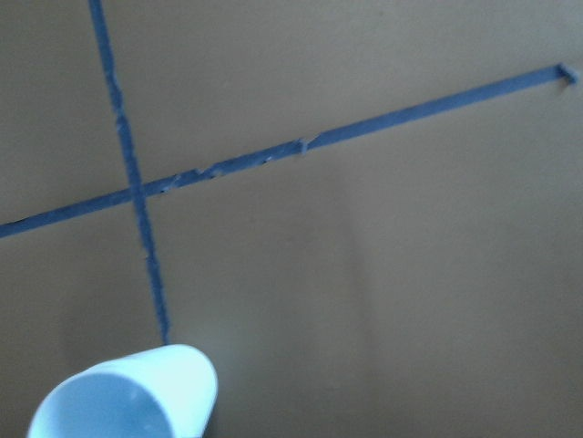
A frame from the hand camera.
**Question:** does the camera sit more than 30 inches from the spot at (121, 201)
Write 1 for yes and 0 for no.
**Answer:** 0

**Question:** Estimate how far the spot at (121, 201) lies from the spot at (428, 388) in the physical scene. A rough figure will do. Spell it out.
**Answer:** ten inches

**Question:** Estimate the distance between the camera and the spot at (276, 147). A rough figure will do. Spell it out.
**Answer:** twelve inches

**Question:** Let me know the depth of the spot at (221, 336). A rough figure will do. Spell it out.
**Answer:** twelve inches

